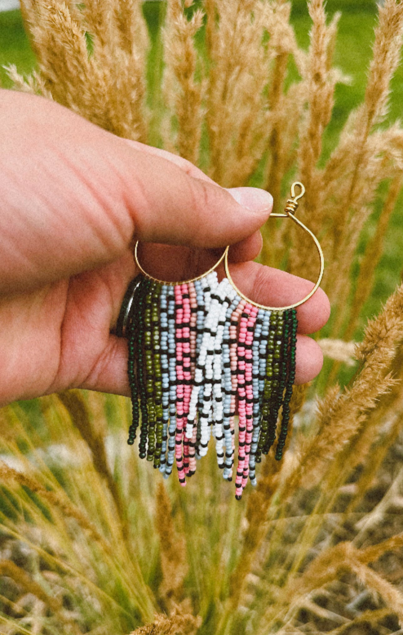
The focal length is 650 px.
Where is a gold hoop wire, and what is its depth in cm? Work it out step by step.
Position in the image: (290, 215)
Edges: (265, 308), (304, 187)
Size in the image = sqrt((304 - 265)^2 + (308 - 187)^2) = 127 px
True size: about 3.7 cm
Depth = focal length * true size / size in the image = 650 * 3.7 / 127 = 18.9 cm
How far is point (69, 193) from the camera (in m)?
0.17
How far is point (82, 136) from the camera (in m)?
0.17
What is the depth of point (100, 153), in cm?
16.9
